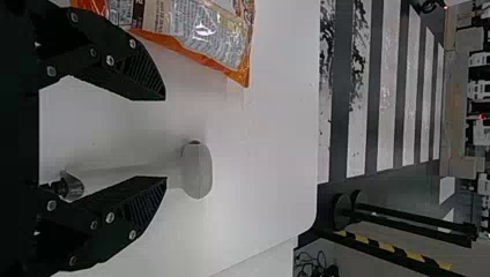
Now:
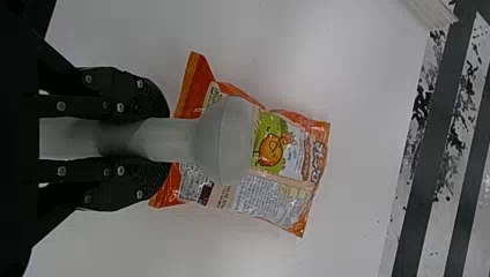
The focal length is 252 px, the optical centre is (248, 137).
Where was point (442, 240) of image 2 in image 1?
[360, 142]
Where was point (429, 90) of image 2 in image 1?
[332, 12]
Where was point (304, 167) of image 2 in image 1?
[235, 2]
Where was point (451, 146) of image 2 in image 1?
[355, 61]
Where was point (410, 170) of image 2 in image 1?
[328, 87]
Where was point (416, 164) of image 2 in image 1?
[332, 81]
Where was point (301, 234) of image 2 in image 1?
[247, 84]
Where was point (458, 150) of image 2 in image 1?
[361, 65]
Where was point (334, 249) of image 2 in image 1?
[279, 109]
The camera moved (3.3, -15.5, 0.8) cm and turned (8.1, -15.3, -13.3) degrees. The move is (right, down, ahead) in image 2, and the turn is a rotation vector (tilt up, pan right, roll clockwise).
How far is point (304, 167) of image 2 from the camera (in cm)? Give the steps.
Same point in image 1: (235, 2)
Lens distortion: small
Without the rotation = (235, 2) rotated by (-8.1, 15.3, 13.3) degrees = (328, 49)
Parallax in y = 49 - 167 = -118 px
Pixels from centre = 49 - 137 = -88 px
Depth = (focal length * move down - pixels from centre * move ahead) / parallax = (252 * (-15.5) - (-88) * 0.8) / (-118) = (-3906 - (-70.4)) / (-118) = -3835.6 / (-118) = 32.5 cm
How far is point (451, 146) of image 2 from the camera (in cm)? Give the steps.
Same point in image 1: (355, 61)
Lens distortion: small
Without the rotation = (355, 61) rotated by (-8.1, 15.3, 13.3) degrees = (456, 127)
Parallax in y = 127 - 146 = -19 px
Pixels from centre = 127 - 137 = -10 px
Depth = (focal length * move down - pixels from centre * move ahead) / parallax = (252 * (-15.5) - (-10) * 0.8) / (-19) = (-3906 - (-8)) / (-19) = -3898 / (-19) = 205.2 cm
